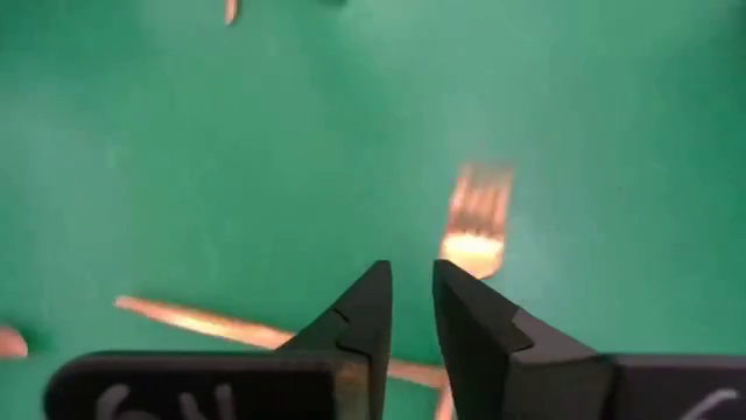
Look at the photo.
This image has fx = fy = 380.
What's the depth to the gold fork at (474, 223)? -> approx. 6.3 in
Where is the gold fork at (474, 223) left-right relative to the gripper fingers, and how far? -> right: 1.2 in
